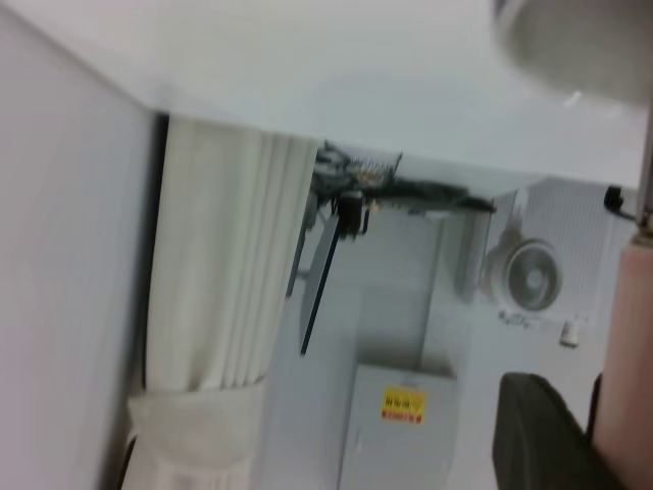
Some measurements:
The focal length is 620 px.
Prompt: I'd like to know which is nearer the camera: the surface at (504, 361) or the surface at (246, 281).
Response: the surface at (246, 281)

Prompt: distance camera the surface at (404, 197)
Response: 1.575 m

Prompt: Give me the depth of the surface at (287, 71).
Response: 0.431 m

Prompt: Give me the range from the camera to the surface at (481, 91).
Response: 0.400 m

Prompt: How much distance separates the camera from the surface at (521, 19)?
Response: 0.285 m

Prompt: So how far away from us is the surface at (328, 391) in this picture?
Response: 2.850 m

